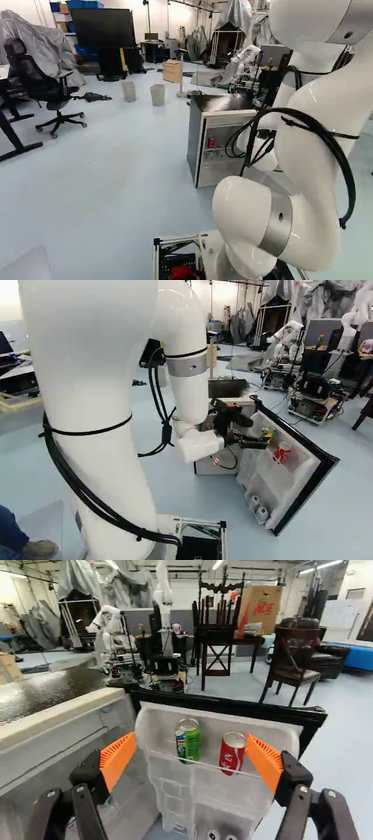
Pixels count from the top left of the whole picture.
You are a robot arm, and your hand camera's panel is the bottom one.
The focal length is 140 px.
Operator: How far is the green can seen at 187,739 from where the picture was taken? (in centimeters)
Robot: approximately 32.7 cm
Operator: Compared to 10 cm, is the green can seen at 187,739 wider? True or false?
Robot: false
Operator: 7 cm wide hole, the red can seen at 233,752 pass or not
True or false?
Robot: true
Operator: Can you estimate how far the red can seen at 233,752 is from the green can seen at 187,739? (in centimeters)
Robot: approximately 10.5 cm
